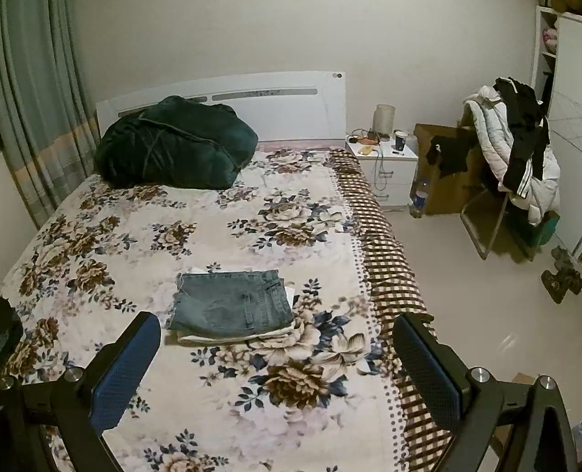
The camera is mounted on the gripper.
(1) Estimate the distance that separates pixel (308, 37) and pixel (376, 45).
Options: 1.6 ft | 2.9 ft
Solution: 1.6 ft
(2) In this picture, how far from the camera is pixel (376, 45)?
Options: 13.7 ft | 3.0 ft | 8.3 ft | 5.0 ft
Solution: 5.0 ft
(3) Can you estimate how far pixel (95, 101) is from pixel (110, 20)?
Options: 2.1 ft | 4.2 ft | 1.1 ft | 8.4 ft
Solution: 2.1 ft
